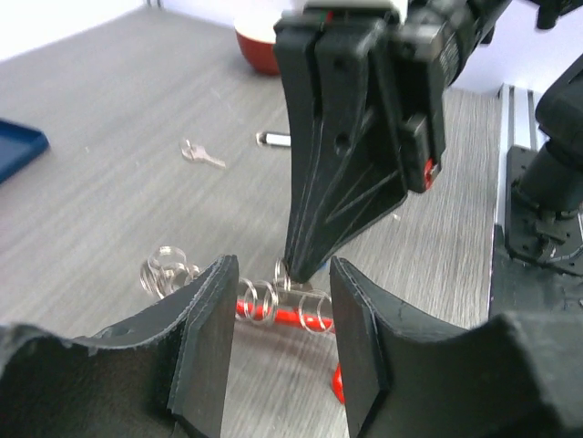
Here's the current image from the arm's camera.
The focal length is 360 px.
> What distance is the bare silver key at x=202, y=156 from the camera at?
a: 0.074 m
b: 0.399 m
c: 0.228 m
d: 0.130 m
b
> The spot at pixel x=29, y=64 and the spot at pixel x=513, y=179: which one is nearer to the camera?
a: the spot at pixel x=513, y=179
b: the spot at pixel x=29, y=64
a
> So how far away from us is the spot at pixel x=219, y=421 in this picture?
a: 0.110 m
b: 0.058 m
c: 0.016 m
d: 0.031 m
a
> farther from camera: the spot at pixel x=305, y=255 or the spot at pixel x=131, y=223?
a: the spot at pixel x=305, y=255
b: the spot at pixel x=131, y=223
b
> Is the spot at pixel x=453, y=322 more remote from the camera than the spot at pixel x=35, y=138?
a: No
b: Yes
a
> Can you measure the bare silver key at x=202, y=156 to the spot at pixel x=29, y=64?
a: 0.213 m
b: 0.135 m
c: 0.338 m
c
